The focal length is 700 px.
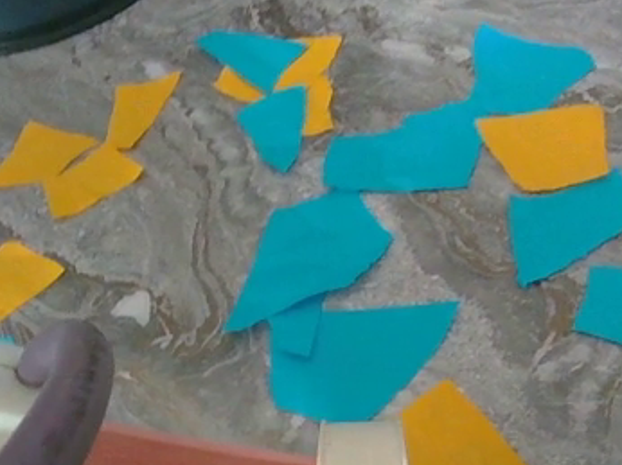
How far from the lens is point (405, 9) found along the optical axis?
1.490 ft

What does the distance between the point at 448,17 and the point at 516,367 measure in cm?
24.6

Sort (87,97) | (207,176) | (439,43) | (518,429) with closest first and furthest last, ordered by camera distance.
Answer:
(518,429) < (207,176) < (439,43) < (87,97)

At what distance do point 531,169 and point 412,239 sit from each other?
0.071 metres

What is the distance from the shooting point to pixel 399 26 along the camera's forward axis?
1.457 feet

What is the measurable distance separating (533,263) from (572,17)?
186 millimetres

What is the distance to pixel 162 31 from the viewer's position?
1.601ft

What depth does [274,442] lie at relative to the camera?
285 millimetres

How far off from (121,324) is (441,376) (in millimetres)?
154

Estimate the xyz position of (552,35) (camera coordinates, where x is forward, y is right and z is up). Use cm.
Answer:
(41.2, 14.2, 11.6)

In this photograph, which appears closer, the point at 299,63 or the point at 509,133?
the point at 509,133

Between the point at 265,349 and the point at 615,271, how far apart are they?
160mm

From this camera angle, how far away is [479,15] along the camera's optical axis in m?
0.436

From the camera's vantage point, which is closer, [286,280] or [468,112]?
[286,280]

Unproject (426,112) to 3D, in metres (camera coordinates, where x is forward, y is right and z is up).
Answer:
(0.389, 0.064, 0.066)

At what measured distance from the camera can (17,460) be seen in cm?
6.2

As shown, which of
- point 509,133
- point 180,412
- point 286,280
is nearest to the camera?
point 180,412

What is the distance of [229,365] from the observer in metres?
0.312

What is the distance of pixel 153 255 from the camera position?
1.190ft

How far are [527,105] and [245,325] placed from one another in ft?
0.634

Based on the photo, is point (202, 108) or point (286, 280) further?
point (202, 108)

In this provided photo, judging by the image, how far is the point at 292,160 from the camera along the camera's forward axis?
0.385 metres

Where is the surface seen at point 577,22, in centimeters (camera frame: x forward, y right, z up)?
(41.5, 15.8, 12.5)
